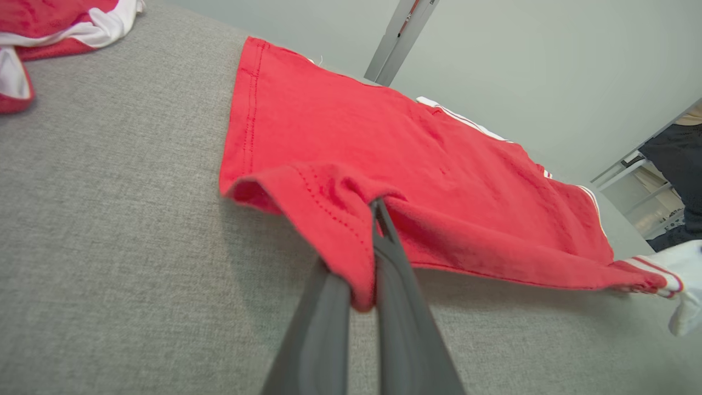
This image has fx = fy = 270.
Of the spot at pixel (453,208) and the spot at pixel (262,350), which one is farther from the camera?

the spot at pixel (453,208)

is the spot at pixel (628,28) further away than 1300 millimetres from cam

no

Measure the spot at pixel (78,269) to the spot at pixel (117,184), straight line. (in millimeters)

45 millimetres

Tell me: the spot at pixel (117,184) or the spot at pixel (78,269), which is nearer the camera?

the spot at pixel (78,269)

